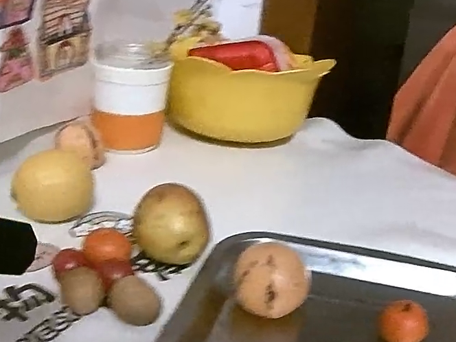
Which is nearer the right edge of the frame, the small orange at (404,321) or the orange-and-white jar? the small orange
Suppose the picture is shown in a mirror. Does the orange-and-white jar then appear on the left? no
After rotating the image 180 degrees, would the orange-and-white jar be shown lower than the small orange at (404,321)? yes
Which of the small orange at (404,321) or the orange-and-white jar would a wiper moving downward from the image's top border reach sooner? the orange-and-white jar
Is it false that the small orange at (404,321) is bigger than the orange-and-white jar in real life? yes
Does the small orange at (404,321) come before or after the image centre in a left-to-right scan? after
